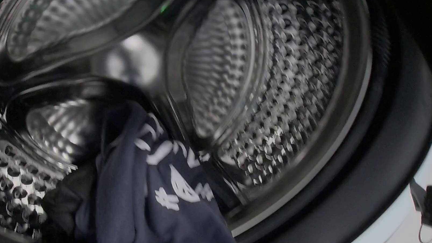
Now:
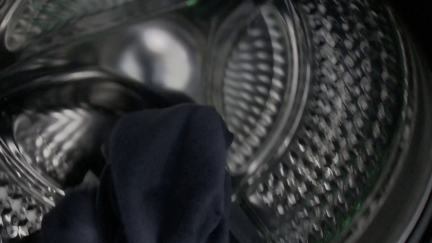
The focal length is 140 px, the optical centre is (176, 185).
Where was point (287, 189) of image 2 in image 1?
[247, 145]
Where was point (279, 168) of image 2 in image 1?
[241, 130]
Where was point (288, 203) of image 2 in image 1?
[248, 156]
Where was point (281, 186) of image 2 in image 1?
[242, 144]
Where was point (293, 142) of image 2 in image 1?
[252, 107]
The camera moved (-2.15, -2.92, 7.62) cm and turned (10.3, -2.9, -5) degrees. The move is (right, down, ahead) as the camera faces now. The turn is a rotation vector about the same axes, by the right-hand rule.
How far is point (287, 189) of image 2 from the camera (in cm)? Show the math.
In image 1: (247, 145)
Lens distortion: too large to triangulate
Depth by eye ≈ 20.8 cm
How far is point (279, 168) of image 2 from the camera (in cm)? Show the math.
In image 1: (241, 130)
Lens distortion: too large to triangulate
Depth by eye ≈ 22.8 cm
